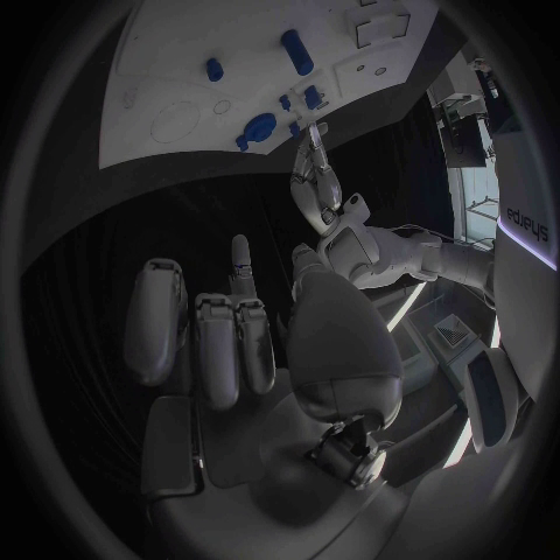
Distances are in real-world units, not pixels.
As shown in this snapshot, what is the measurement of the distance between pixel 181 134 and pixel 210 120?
1.66 inches

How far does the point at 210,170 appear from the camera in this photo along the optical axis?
31.1 centimetres

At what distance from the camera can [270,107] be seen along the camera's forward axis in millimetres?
194

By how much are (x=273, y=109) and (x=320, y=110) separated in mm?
111

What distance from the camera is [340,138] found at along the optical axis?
0.49 metres

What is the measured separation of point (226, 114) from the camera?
0.543 ft

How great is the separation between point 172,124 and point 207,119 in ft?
0.16

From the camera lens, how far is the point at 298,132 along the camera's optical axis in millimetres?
278

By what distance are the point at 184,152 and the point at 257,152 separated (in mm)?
200

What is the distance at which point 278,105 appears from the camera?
19.5 centimetres

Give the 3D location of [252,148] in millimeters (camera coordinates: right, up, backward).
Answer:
(-56, 245, -314)

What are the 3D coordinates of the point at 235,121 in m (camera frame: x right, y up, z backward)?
(-0.064, 0.195, -0.190)

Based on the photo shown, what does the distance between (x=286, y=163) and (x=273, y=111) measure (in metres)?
0.39

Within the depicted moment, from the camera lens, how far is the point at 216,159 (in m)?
0.28

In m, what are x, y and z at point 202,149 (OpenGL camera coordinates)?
(-0.125, 0.175, -0.211)

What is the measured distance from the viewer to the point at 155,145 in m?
0.13

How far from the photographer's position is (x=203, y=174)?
0.997 feet

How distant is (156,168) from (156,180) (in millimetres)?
32
